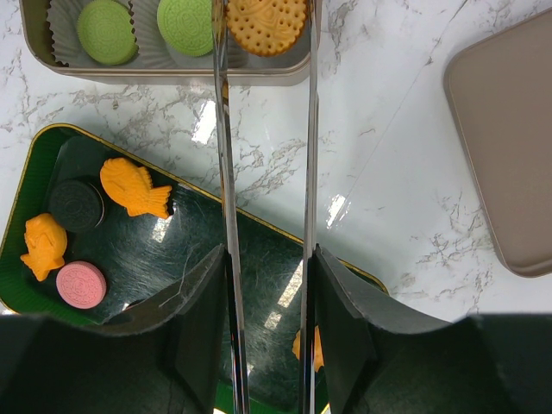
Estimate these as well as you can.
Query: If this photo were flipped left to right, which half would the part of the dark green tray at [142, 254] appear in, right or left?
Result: Right
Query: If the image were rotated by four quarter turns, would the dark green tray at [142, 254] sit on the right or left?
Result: Left
